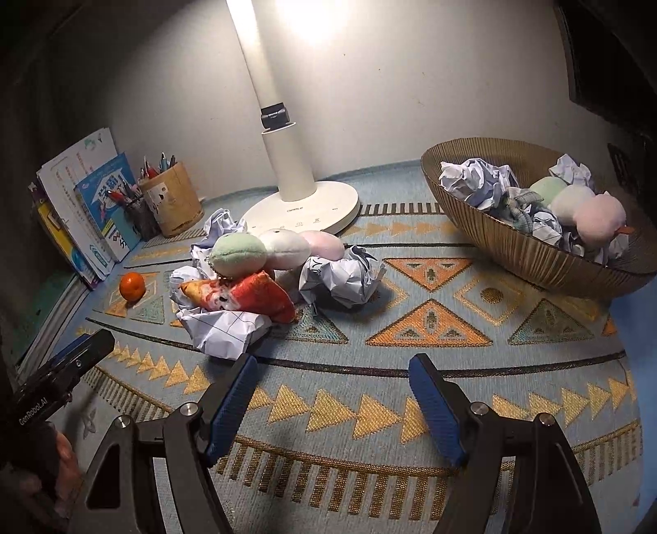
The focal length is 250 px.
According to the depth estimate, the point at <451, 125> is 263 mm from the camera.
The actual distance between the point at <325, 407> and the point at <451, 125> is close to 362 mm.
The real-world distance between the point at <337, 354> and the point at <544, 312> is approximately 164 mm.
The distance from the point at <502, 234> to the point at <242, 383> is 153 mm.
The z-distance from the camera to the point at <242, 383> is 93 mm.
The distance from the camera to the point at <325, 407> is 141 mm.
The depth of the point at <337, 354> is 167 mm.
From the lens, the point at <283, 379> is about 161 mm away.
